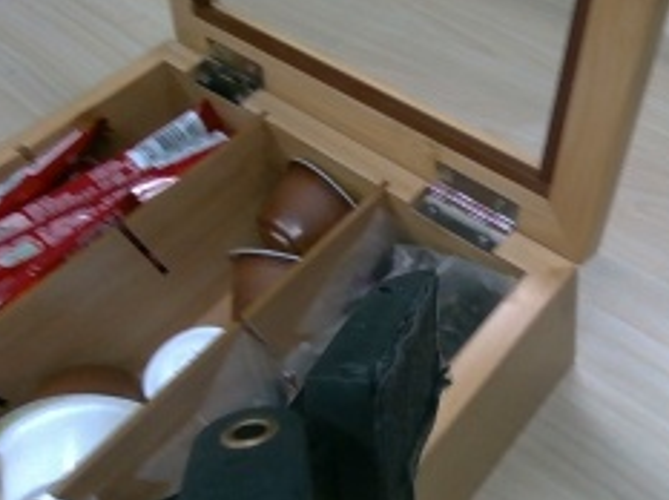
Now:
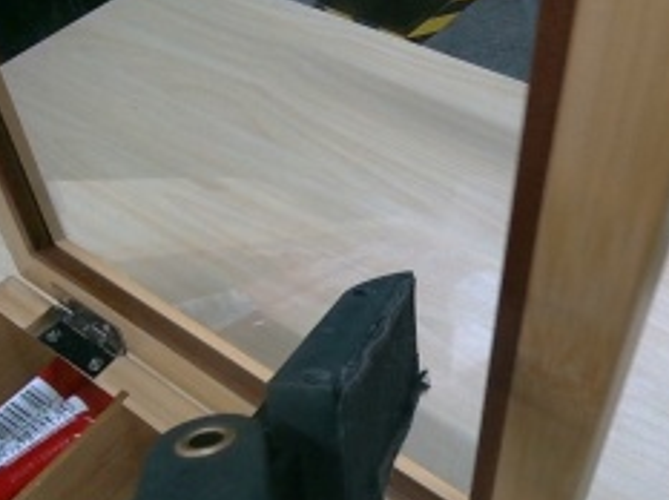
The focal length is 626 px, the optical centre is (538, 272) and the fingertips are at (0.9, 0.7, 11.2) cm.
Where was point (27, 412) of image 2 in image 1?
[184, 135]
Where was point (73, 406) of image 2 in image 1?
[216, 136]
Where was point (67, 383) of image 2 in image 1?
[212, 122]
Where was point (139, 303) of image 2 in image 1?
[280, 43]
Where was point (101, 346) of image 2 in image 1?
[244, 85]
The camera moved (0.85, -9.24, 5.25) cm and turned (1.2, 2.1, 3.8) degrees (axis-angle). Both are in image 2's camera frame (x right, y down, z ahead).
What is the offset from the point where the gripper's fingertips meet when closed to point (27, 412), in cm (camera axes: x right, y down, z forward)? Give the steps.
Same point in image 1: (184, 135)
Lens distortion: small
Corrected for the turn = (184, 135) rotated by (-1.2, -2.1, -3.8) degrees = (146, 171)
Shift in y = 171 - 412 = -241 px
Pixels from centre = 171 - 272 = -101 px
Depth = (focal length · move down - pixels from centre · move ahead) / shift = (626 · (-9.24) - (-101) · 5.25) / (-241) = (-5784.24 - (-530.25)) / (-241) = -5253.99 / (-241) = 21.8 cm
Right of the camera ≈ -18.0 cm
Down from the camera ≈ 4.9 cm
From the fingertips = (right, down, depth) - fingertips = (-18.0, 4.9, 21.8) - (0.9, 0.7, 11.2) = (-18.9, 4.2, 10.6) cm
If I closed now, would that point be between the fingertips? no
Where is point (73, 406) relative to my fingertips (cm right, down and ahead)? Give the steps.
Same point in image 1: (216, 136)
Lens distortion: small
Corrected for the turn = (216, 136) rotated by (-1.2, -2.1, -3.8) degrees = (180, 170)
Shift in y = 170 - 406 = -236 px
Pixels from centre = 170 - 272 = -102 px
Depth = (focal length · move down - pixels from centre · move ahead) / shift = (626 · (-9.24) - (-102) · 5.25) / (-236) = (-5784.24 - (-535.5)) / (-236) = -5248.74 / (-236) = 22.2 cm
Right of the camera ≈ -16.7 cm
Down from the camera ≈ 4.8 cm
From the fingertips = (right, down, depth) - fingertips = (-16.7, 4.8, 22.2) - (0.9, 0.7, 11.2) = (-17.6, 4.1, 11.0) cm
If I closed now, would that point be between the fingertips? no
